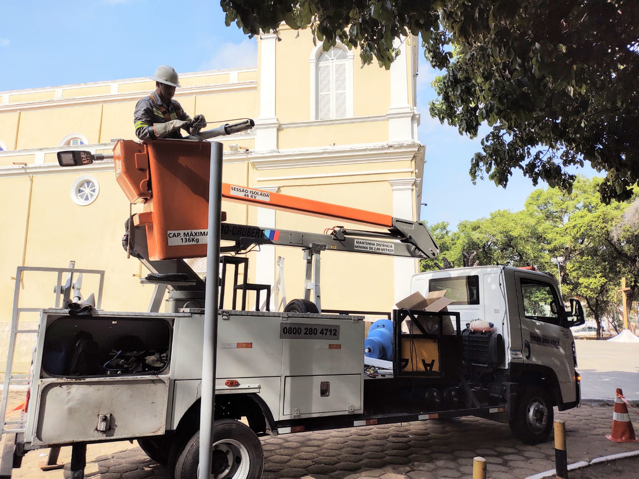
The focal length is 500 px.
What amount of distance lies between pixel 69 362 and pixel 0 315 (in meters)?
16.0

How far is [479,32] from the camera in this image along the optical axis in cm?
547

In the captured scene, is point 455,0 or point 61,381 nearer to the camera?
point 61,381

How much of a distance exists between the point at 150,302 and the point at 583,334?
236 feet

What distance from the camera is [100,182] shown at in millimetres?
17853

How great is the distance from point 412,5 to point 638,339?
37.9 metres

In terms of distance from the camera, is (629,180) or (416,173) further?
(416,173)

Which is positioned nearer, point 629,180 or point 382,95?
point 629,180

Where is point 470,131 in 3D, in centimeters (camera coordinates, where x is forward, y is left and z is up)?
(757, -230, 164)

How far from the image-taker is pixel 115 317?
4131 mm

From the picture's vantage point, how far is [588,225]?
114 ft

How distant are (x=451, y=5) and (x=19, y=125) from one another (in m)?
22.0

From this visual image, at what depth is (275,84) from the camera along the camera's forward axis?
16061mm

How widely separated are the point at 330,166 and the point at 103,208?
8453mm

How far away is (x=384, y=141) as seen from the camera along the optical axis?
49.0 ft

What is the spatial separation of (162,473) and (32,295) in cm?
1425

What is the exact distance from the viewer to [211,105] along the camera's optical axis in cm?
2054

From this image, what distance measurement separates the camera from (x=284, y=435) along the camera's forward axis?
23.8 ft

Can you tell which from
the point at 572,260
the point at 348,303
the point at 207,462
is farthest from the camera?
the point at 572,260

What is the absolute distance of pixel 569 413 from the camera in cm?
936

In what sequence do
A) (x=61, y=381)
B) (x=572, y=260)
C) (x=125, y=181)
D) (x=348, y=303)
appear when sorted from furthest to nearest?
1. (x=572, y=260)
2. (x=348, y=303)
3. (x=125, y=181)
4. (x=61, y=381)

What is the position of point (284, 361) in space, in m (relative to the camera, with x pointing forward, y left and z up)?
(4.82, 0.34, -1.18)

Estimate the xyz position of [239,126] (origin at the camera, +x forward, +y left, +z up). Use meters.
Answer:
(3.66, 0.59, 0.83)
